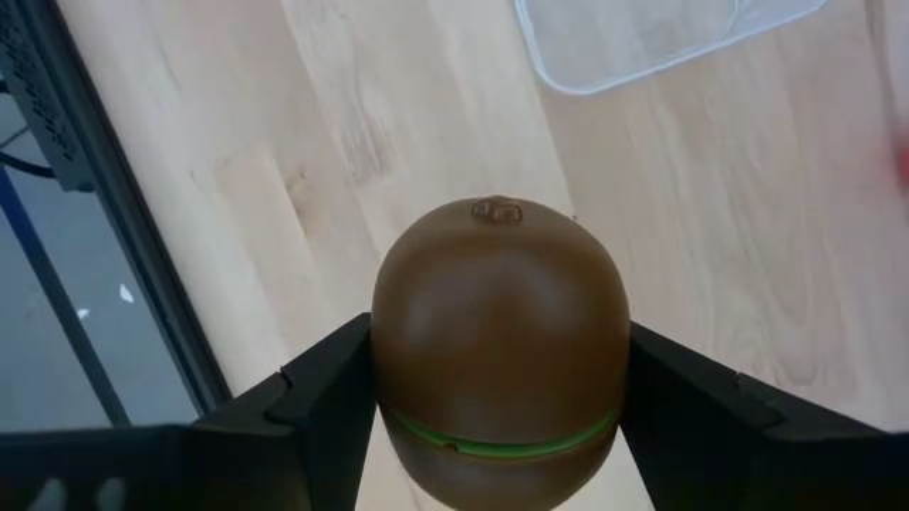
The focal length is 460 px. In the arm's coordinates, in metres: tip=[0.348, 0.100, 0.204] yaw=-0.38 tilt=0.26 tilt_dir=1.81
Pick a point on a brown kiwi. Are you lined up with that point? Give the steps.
Brown kiwi: at (499, 348)
Where the gripper would land: (500, 340)
Gap right in the picture ~ 0.002 m
Gap up in the picture ~ 0.009 m
Picture right, in the arm's axes = (cos(yaw), sin(yaw)) = (cos(-0.38), sin(-0.38)) = (0.929, -0.371)
Picture up, in the arm's axes = (-sin(yaw), cos(yaw)) = (0.371, 0.929)
Move = gap right * picture right + gap up * picture up = 0.002 * (0.929, -0.371) + 0.009 * (0.371, 0.929) = (0.005, 0.008) m
Target = tip + move = (0.348, 0.100) + (0.005, 0.008) = (0.353, 0.108) m
Length of the move = sqrt(0.005**2 + 0.008**2) = 0.009 m
Lined up (within 0.02 m)? 0.009 < 0.02, so yes
